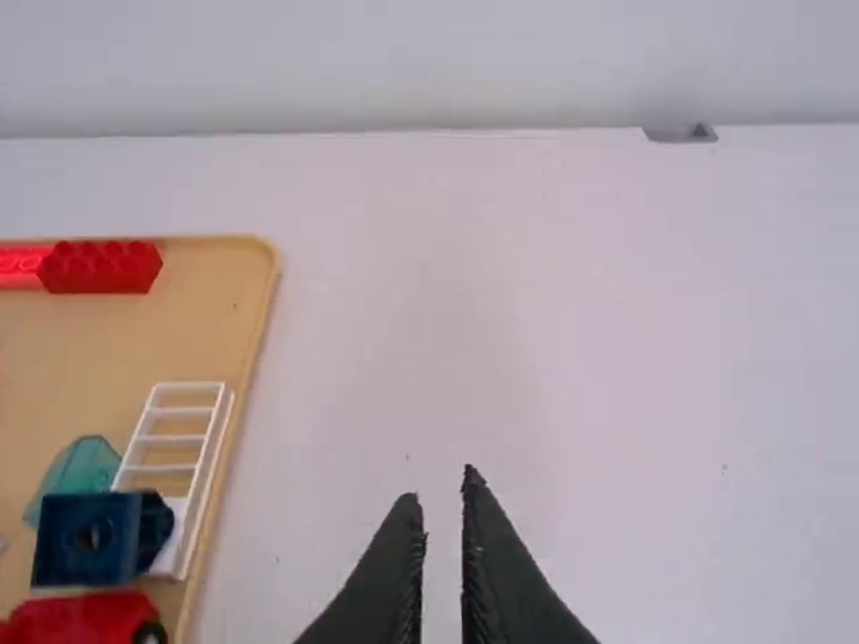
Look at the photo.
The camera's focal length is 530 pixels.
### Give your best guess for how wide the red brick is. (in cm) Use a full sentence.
The red brick is approximately 3.6 cm in width.

